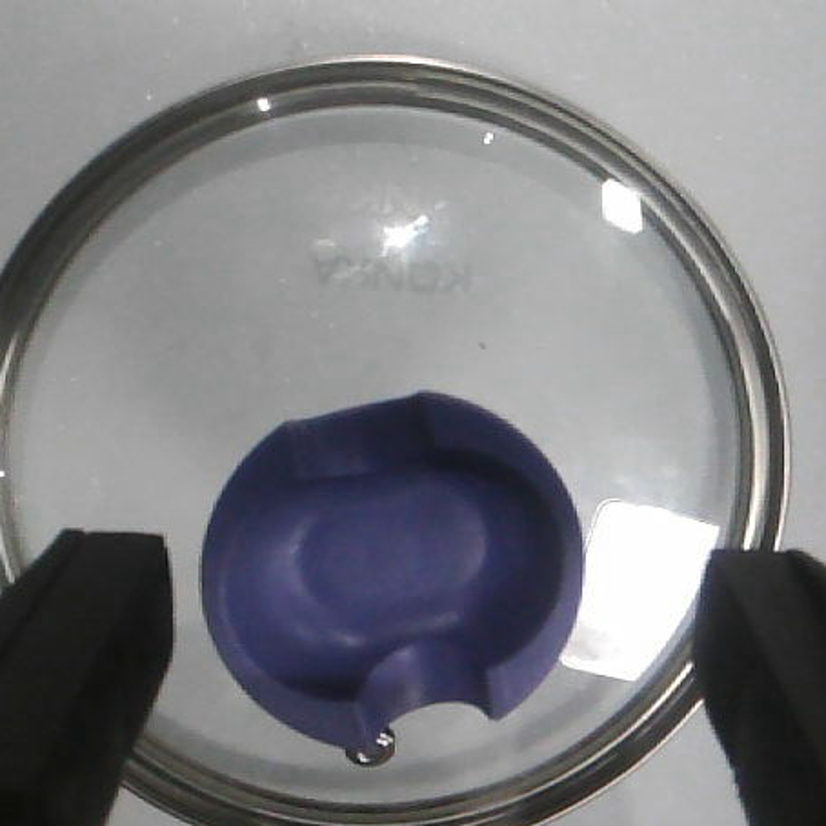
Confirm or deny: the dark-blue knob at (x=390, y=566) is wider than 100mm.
no
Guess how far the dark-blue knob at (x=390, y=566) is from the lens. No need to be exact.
15cm
